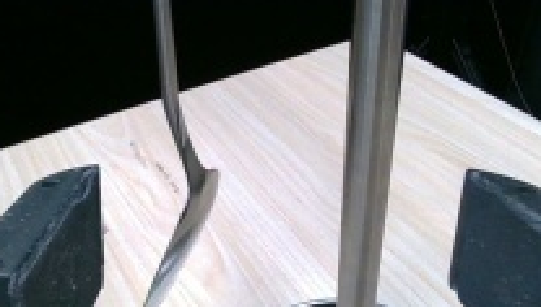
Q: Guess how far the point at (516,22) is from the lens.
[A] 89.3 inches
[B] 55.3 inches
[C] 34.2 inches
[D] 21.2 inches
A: B
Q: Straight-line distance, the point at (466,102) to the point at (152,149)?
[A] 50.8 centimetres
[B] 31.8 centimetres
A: B
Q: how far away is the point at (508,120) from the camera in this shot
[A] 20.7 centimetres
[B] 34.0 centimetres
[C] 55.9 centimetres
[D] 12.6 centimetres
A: C
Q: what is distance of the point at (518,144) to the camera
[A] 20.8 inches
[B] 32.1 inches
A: A
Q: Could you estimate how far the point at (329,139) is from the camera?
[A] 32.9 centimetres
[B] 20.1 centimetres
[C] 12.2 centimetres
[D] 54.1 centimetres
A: D
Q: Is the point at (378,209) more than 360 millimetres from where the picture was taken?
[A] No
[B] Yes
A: A
